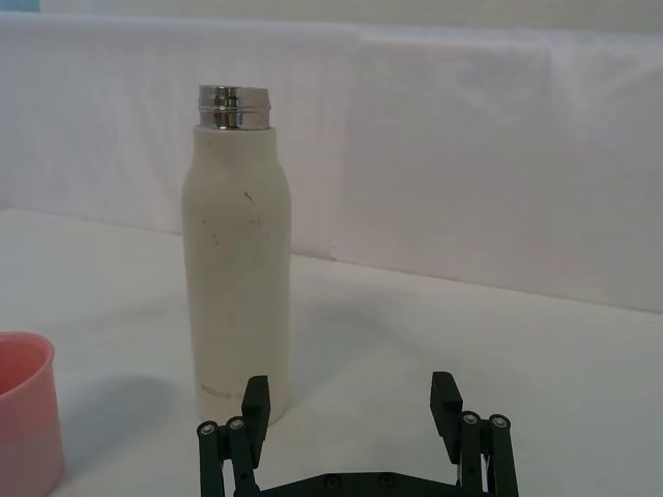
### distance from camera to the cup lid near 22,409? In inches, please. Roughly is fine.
Roughly 8in

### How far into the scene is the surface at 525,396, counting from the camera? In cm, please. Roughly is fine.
Roughly 35cm

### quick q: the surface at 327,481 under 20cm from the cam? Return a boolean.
True

